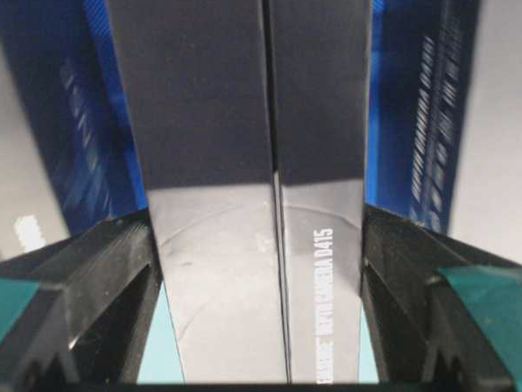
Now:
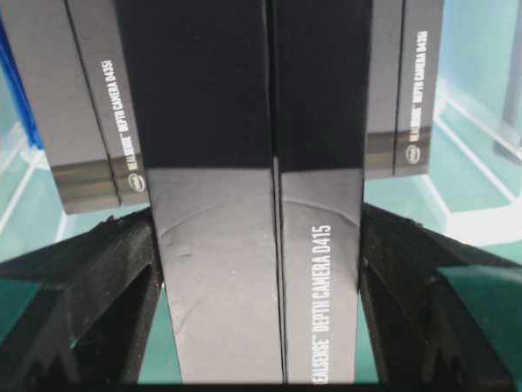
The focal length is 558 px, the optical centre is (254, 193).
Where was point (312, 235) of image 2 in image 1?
moved
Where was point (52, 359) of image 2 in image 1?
on the gripper
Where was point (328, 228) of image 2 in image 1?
moved
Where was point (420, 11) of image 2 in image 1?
out of view
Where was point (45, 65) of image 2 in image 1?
out of view
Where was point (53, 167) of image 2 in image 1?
out of view
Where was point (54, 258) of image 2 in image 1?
on the gripper
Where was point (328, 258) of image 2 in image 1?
moved
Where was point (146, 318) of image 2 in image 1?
on the gripper
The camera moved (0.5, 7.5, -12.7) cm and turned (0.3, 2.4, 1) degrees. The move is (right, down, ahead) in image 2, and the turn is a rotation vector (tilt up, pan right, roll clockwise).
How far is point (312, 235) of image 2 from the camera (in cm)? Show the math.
In image 1: it moved, so can't triangulate
Depth by eye ≈ 14.2 cm
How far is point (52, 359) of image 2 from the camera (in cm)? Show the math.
In image 1: it moves with the camera, so can't triangulate
Depth by eye ≈ 9.3 cm
